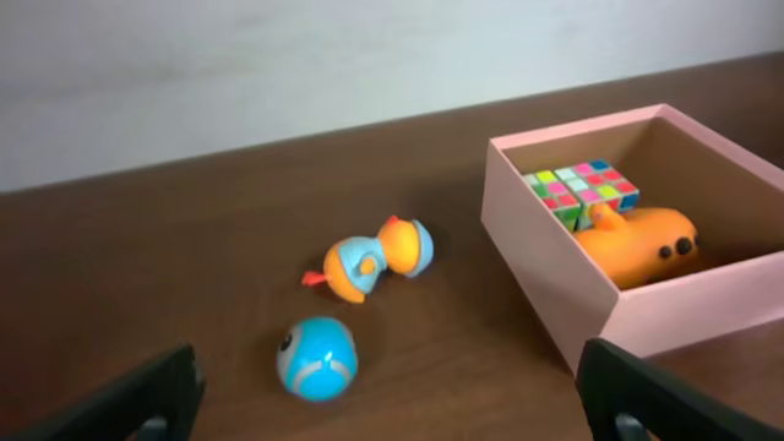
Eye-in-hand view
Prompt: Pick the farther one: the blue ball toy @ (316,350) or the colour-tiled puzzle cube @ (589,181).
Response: the colour-tiled puzzle cube

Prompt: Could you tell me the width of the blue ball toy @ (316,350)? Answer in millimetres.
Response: approx. 56 mm

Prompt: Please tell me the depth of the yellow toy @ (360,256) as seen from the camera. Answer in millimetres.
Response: approx. 343 mm

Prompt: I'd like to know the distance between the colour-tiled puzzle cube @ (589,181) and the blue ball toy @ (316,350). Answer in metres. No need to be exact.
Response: approx. 0.29 m

